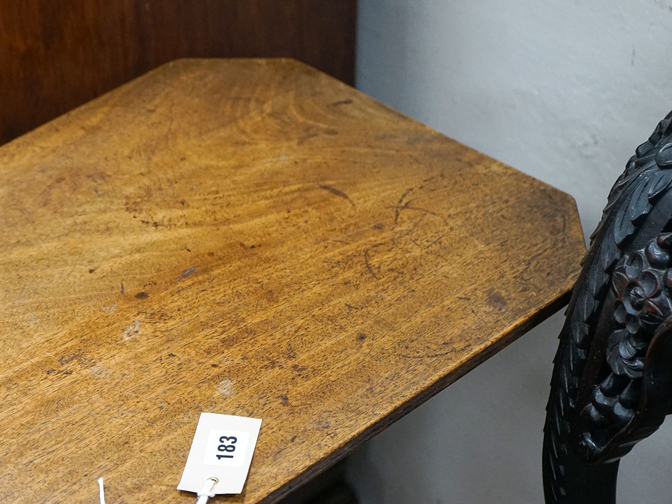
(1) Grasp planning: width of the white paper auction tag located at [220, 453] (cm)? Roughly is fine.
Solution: 4 cm
